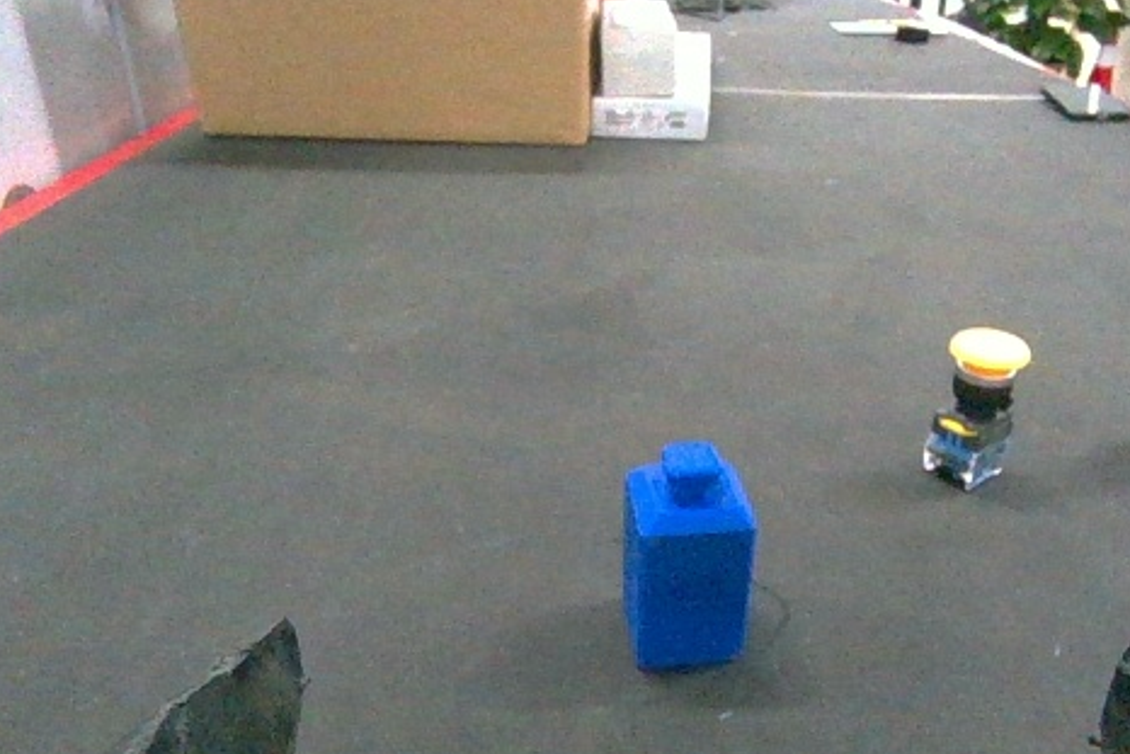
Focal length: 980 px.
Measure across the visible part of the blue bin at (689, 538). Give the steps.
Physical span: about 9.4 cm
Opposite edges: (689, 442), (689, 665)
Span in the image = 665 - 442 = 223 px
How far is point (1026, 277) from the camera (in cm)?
81.8
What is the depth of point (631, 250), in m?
0.85
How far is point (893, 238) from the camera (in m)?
0.89
